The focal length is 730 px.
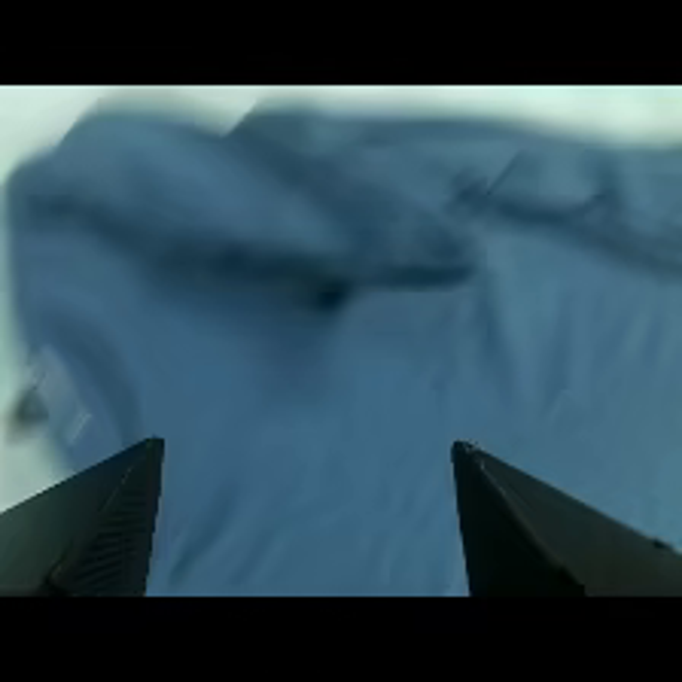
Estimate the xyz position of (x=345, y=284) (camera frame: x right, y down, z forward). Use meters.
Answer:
(0.014, -0.033, 0.356)

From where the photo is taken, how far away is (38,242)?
28.7 cm

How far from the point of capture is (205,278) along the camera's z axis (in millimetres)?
321

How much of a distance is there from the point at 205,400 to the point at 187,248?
0.067 meters

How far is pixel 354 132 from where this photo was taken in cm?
35.8

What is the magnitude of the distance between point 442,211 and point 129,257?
168 millimetres

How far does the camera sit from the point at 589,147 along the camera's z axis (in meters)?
0.437

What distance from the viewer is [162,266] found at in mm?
312

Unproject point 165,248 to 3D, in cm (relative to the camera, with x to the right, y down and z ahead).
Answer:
(-6.5, -4.5, 31.2)

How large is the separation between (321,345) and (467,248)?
0.103 metres

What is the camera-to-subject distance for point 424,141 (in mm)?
378

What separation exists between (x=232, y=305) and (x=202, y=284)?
0.017m

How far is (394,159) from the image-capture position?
36.9 cm

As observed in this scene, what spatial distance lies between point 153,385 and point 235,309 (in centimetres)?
5.0

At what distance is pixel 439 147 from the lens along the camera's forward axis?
0.383 metres

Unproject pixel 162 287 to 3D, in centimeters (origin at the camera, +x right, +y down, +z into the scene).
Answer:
(-6.6, -2.8, 31.2)

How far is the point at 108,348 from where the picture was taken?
30.2 cm

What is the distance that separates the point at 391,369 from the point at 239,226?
4.17 inches
